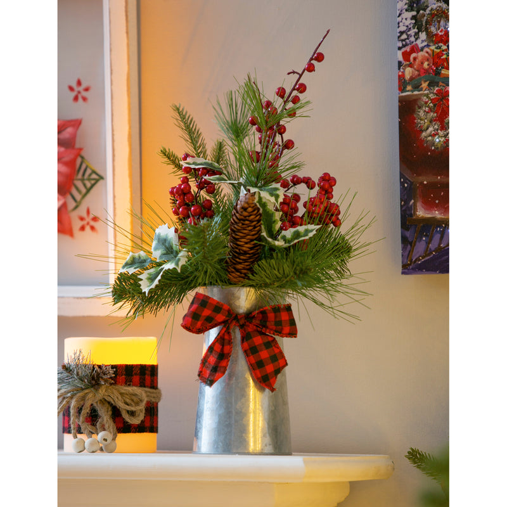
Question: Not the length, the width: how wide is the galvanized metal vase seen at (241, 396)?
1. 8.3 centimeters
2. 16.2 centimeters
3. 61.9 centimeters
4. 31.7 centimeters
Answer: 1.

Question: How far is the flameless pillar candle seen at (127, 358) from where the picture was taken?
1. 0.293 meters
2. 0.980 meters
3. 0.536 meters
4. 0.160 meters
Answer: 2.

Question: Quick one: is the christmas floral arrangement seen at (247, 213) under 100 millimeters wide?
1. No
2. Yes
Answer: 1.

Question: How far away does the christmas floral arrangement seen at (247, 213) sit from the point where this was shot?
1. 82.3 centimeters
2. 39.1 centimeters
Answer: 1.

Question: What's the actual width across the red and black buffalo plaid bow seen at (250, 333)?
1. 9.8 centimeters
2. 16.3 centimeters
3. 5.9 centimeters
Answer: 1.

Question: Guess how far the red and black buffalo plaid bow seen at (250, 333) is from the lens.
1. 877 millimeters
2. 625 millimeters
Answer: 1.

